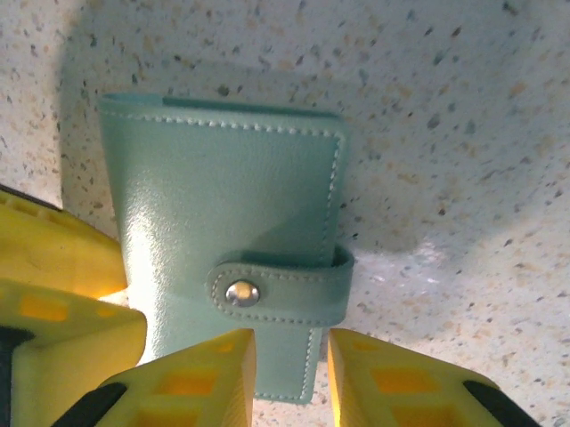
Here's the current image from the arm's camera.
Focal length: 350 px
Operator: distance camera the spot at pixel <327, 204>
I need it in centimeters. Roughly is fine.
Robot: ~10 cm
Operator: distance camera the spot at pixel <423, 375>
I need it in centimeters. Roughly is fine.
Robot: ~7 cm
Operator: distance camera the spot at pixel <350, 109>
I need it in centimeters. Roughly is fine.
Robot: ~10 cm
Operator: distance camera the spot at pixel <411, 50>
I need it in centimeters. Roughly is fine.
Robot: ~9 cm
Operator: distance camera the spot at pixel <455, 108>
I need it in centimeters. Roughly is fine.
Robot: ~9 cm
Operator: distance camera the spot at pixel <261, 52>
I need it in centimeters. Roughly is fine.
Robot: ~10 cm
